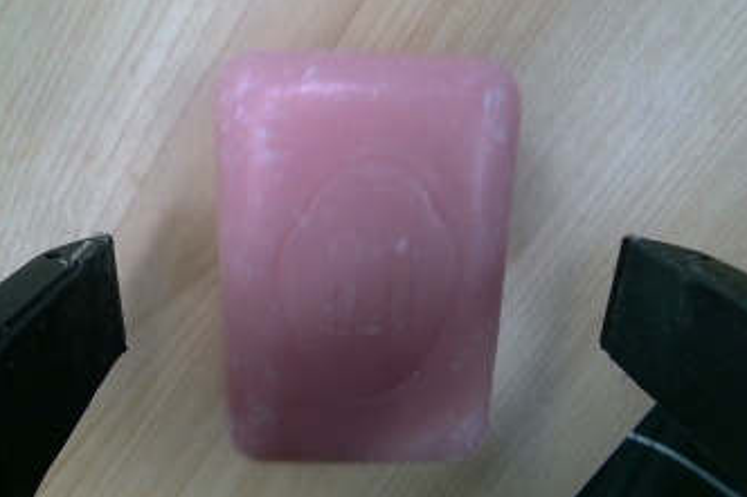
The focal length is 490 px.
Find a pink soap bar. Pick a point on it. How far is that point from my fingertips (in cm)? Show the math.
Where the fingertips would meet: at (354, 254), depth ≈ 11.2 cm
Pink soap bar: at (367, 140), depth ≈ 7.9 cm
Forward = object depth - fingertip depth = 7.9 - 11.2 = -3.3 cm
Right of the fingertips ≈ -0.1 cm
Down from the fingertips ≈ -1.9 cm
Straight-line distance = √(forward² + right² + down²) = √((-3.3)² + (-0.1)² + (-1.9)²) = 3.8 cm
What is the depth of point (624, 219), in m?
0.11
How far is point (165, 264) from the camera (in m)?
0.11
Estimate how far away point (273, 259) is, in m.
0.08
